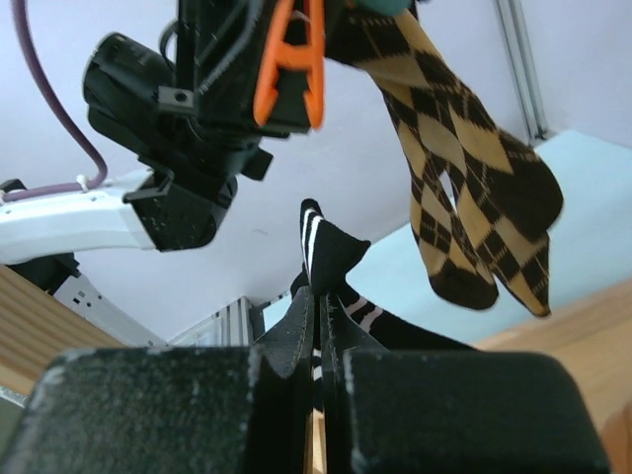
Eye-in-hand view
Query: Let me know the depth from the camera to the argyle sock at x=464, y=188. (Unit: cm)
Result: about 18.6 cm
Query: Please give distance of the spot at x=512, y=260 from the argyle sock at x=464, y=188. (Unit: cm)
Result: about 4.6 cm
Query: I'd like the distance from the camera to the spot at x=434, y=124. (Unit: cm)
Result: about 16.6 cm
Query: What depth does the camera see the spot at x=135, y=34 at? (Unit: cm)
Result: about 52.2 cm
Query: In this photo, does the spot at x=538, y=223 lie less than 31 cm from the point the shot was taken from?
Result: yep
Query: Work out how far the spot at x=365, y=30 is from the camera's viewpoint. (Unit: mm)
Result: about 126 mm
